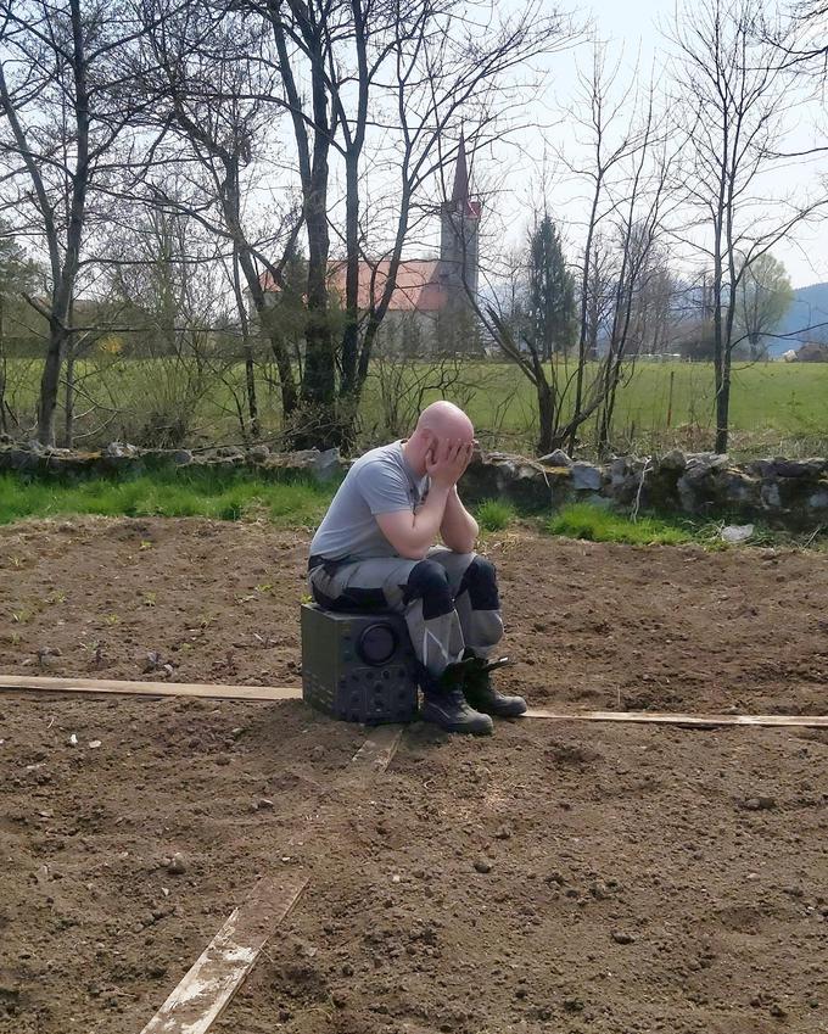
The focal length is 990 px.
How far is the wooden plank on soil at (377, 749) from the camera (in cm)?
363.3
